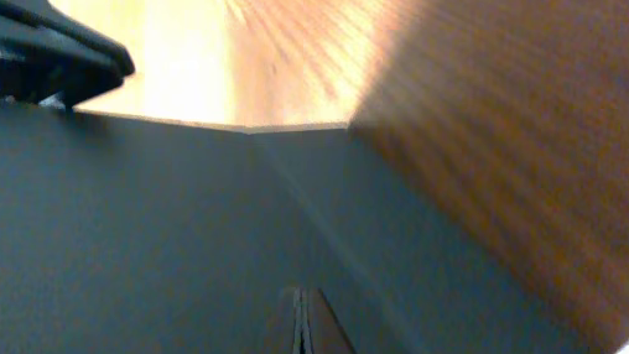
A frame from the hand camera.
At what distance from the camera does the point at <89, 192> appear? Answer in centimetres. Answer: 16 cm
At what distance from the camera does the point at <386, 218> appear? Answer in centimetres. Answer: 22 cm
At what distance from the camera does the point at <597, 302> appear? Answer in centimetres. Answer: 18 cm
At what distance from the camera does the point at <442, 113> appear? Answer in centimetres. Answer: 23 cm
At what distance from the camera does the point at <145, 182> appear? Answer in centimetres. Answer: 18 cm
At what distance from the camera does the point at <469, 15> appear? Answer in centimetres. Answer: 21 cm
